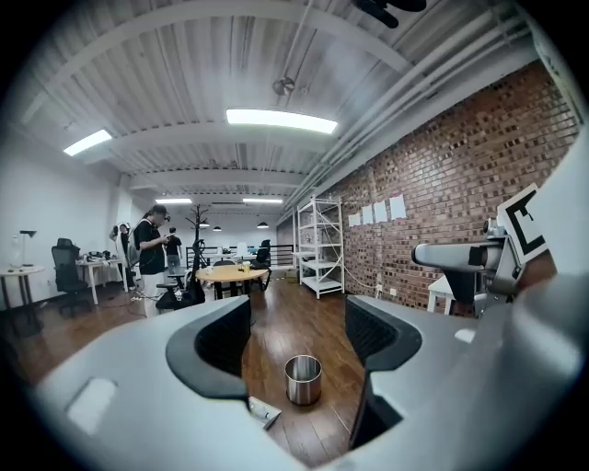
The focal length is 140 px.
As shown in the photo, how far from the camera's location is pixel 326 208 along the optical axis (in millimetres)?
3214

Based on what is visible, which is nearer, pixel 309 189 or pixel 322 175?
pixel 322 175

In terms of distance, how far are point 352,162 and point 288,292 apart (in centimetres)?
290.7

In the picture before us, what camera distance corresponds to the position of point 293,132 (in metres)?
2.00

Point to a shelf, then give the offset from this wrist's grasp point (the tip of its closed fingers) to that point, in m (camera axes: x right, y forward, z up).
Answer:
(320, 246), offset (0.449, 2.470, -0.225)

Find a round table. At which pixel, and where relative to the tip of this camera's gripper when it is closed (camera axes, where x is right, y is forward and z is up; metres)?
[230,273], offset (-0.799, 1.436, -0.458)

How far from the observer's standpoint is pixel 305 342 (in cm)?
126.0

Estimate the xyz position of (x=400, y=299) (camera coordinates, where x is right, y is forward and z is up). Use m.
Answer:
(1.331, 1.429, -0.872)

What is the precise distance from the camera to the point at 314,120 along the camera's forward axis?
48.32 inches

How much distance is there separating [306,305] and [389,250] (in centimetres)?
157.0

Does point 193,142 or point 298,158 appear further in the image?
point 298,158

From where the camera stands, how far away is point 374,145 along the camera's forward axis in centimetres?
180.2

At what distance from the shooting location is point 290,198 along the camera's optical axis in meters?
4.60

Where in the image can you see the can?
[301, 379]

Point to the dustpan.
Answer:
(261, 410)

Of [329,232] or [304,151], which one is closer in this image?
[304,151]

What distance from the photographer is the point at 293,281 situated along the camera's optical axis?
351.3 cm

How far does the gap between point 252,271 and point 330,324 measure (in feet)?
4.01

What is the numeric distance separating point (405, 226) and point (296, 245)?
170.73 inches

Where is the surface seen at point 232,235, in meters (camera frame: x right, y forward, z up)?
(-2.490, 5.140, -0.147)

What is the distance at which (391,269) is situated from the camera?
63.60 inches
